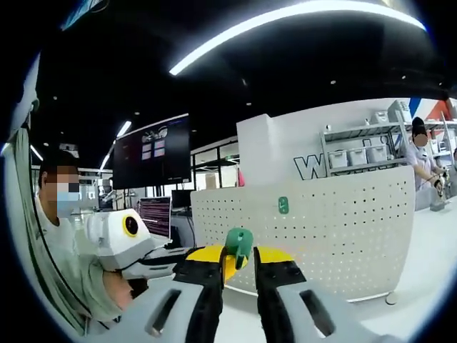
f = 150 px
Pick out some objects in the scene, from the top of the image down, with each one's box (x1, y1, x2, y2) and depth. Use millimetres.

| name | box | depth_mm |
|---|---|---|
| large black screen | [113, 115, 191, 189] | 703 |
| white storage bin | [348, 147, 367, 166] | 1637 |
| white storage bin | [328, 150, 348, 169] | 1795 |
| computer monitor | [172, 190, 193, 208] | 2802 |
| computer monitor | [139, 197, 171, 239] | 768 |

